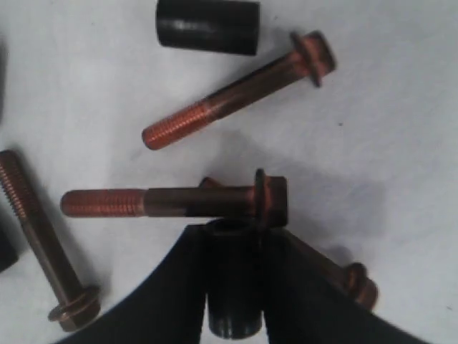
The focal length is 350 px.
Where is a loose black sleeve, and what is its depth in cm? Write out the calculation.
Location: (208, 26)
Edge pixels: (155, 20), (259, 29)
Size in pixels = √((259 - 155)² + (29 - 20)²) = 104 px
Physical size ≈ 3.1 cm
Distance = focal length × physical size / size in pixels = 350 × 3.1 / 104 = 10.4 cm
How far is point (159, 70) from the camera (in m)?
0.130
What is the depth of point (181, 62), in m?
0.129
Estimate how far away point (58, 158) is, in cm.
13.8
